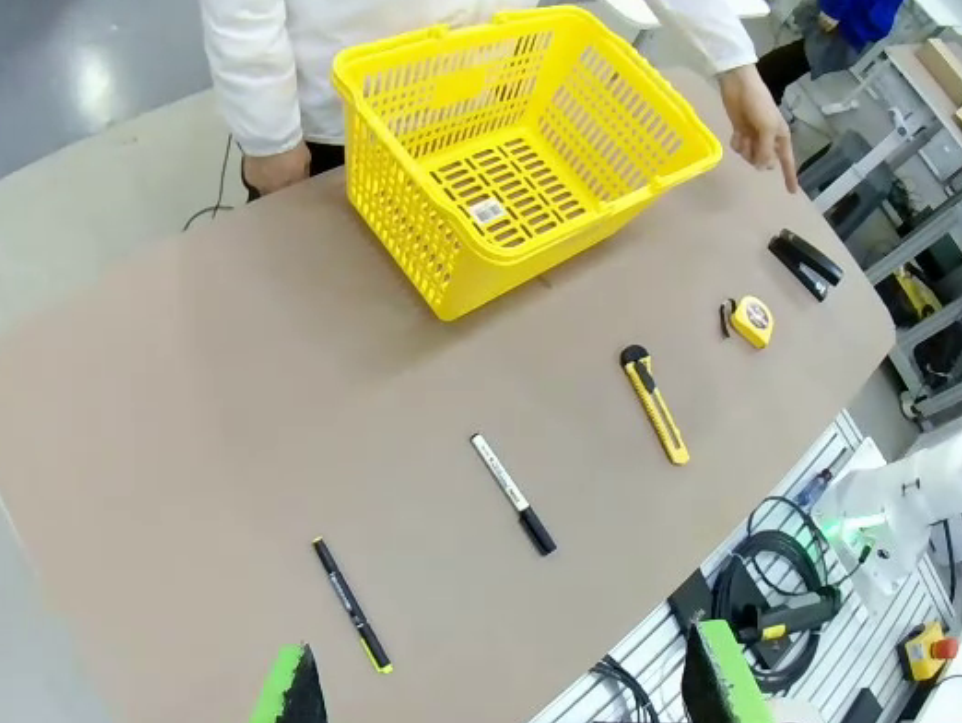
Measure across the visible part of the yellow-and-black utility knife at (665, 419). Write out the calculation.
Physical size ≈ 14.5 cm
Edges: (628, 346), (686, 461)
Size in the image = √((686 − 628)² + (461 − 346)²) = 129 px
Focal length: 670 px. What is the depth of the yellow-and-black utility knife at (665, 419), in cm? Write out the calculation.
Distance = focal length × physical size ÷ size in the image = 670 × 14.5 ÷ 129 = 75.3 cm
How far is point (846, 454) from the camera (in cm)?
100.2
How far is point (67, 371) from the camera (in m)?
0.562
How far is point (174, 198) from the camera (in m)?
1.649
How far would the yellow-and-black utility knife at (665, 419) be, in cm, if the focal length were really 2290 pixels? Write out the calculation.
Distance = focal length × physical size ÷ size in the image = 2290 × 14.5 ÷ 129 = 257.4 cm
